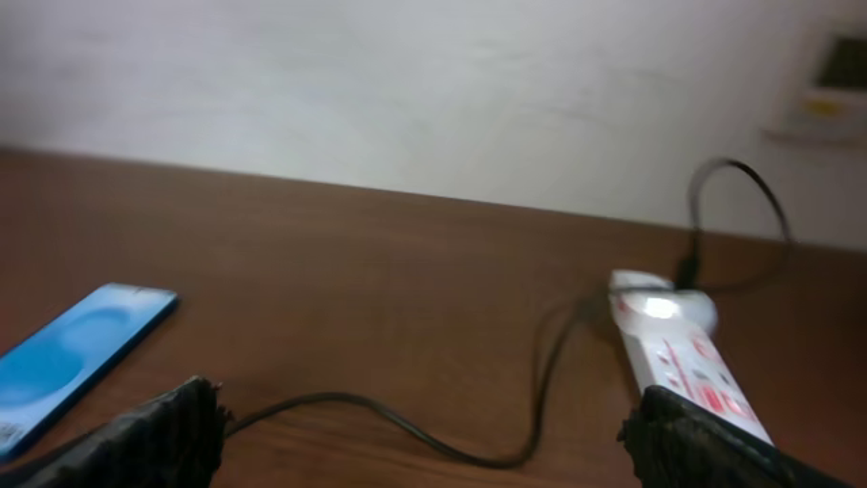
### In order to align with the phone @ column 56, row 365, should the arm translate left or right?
Left

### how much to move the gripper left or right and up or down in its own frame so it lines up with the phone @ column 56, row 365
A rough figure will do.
26 cm left; 13 cm down

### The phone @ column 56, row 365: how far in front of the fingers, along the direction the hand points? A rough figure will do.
17 cm

